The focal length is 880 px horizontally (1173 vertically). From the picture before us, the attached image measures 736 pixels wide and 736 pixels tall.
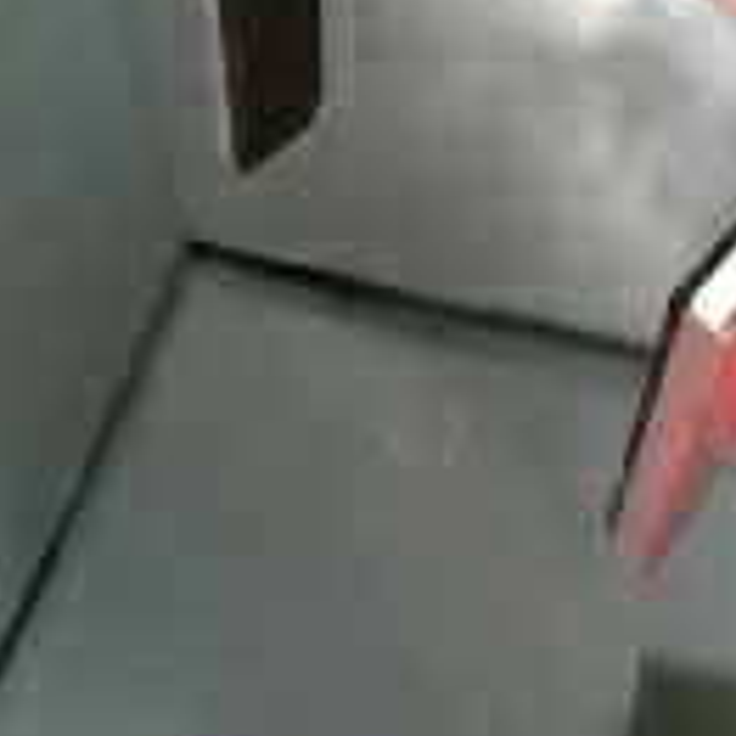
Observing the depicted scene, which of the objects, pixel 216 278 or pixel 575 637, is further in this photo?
pixel 216 278

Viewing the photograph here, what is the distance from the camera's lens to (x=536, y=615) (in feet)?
0.982

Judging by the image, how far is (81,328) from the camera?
0.342m

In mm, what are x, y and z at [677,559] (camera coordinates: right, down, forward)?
(111, 51, 309)

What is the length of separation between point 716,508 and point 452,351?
112 millimetres

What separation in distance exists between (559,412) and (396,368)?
0.218ft

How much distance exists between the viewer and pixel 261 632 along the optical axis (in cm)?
30.0

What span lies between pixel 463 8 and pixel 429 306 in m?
0.090

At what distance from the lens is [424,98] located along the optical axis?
1.198 ft

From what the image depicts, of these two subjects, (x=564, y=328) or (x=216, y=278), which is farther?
(x=216, y=278)

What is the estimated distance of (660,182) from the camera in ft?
1.136

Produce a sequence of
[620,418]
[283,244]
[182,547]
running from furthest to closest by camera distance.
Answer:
1. [283,244]
2. [620,418]
3. [182,547]

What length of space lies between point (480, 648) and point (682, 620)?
0.231 ft

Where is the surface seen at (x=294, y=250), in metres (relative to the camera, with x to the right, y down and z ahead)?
(-0.031, -0.037, 0.380)

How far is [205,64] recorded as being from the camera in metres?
0.384

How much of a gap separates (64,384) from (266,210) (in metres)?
0.103

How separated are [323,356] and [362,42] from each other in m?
0.098

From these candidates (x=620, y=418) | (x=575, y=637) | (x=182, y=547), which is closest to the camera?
(x=575, y=637)

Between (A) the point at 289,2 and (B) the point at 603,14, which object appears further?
(B) the point at 603,14

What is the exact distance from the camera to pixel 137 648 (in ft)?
0.977

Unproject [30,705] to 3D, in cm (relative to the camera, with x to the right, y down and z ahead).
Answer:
(-11.2, 8.5, 28.8)

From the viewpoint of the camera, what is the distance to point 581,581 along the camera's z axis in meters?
0.306

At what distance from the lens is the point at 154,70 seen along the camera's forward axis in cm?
38.9
